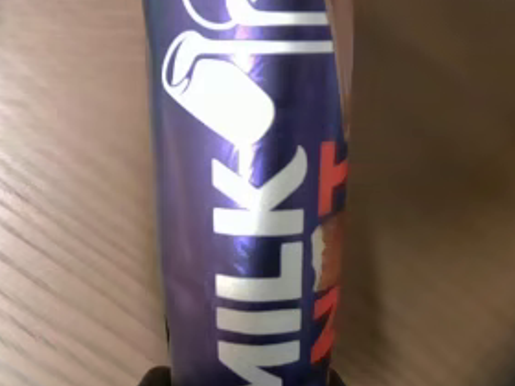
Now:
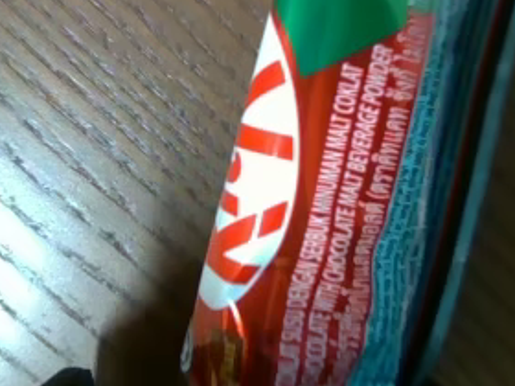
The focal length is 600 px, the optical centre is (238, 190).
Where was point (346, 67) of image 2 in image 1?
out of view
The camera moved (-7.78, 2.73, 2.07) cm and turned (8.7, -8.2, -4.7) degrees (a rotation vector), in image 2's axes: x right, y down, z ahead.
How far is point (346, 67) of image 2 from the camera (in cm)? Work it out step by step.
Same point in image 1: out of view, so can't triangulate
Depth ≈ 6.7 cm
